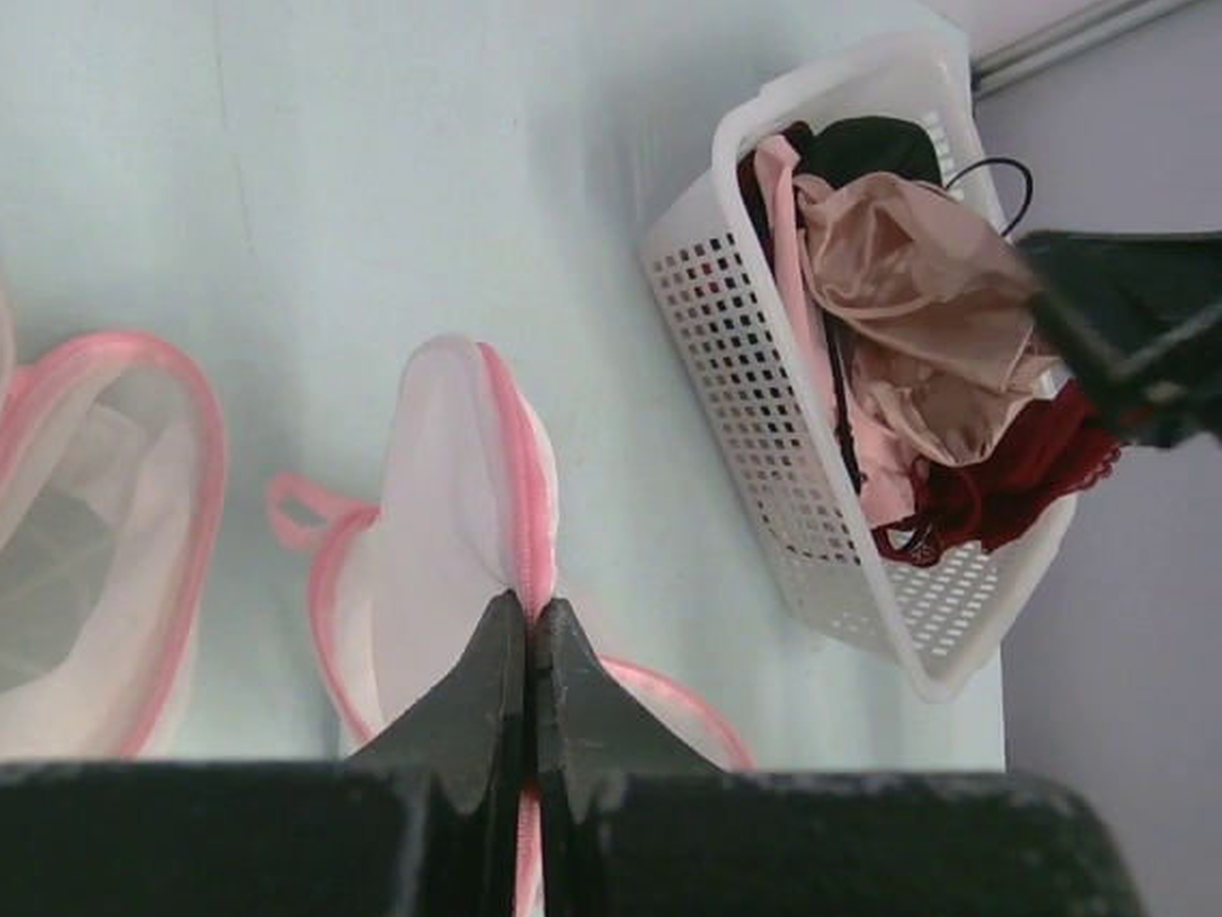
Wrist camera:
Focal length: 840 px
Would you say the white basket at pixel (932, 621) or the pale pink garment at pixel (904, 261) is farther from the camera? the white basket
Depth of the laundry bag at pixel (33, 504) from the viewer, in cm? about 28.2 cm
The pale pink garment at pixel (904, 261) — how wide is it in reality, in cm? about 8.8 cm
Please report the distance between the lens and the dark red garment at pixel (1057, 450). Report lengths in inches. about 18.9 in
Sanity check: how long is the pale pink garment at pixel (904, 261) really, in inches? about 6.7 in
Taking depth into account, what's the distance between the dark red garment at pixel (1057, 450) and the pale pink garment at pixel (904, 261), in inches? about 5.9 in
